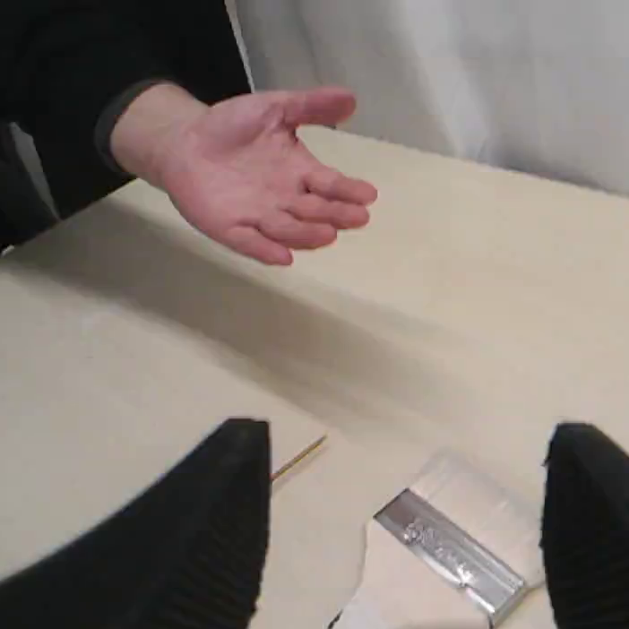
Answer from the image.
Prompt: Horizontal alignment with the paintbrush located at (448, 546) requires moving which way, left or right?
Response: right

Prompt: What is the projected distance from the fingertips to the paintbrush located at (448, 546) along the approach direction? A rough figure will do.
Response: approx. 11 inches

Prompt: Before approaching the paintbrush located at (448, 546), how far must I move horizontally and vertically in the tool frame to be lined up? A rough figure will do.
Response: right by 1 inch / down by 9 inches

